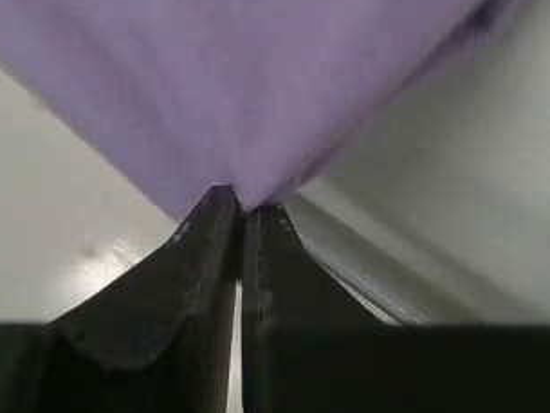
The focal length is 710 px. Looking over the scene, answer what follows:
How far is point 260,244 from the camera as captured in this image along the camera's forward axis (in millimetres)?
113

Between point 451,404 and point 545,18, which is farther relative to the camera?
point 545,18

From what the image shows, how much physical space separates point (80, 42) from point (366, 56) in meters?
0.08

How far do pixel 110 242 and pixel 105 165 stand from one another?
0.03 meters

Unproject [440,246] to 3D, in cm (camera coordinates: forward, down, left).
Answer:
(18.6, 1.0, -4.3)

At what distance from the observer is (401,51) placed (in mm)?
151

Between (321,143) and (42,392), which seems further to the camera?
(321,143)

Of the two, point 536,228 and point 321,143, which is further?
point 536,228

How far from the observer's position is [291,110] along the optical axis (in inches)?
5.96

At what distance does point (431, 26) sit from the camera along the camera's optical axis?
150 mm

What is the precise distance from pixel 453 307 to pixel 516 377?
15.9 cm

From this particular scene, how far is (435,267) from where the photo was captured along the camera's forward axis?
0.621 feet

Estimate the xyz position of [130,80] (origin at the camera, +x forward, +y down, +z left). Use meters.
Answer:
(0.173, -0.031, 0.036)

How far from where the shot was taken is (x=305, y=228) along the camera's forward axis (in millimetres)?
216

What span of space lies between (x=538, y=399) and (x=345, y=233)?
0.17 m

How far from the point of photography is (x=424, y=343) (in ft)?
0.12

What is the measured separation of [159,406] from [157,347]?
0.49 inches

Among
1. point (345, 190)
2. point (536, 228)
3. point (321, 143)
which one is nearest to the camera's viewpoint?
point (321, 143)

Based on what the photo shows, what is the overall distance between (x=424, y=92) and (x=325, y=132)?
4.3 cm

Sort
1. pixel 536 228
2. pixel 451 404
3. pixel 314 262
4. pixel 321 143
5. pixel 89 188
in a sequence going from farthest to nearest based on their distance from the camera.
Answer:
pixel 89 188, pixel 536 228, pixel 321 143, pixel 314 262, pixel 451 404

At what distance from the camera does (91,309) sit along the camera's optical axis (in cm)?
8.7

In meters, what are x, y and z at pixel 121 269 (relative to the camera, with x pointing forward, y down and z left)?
(0.281, 0.024, 0.060)

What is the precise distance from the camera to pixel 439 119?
177 mm
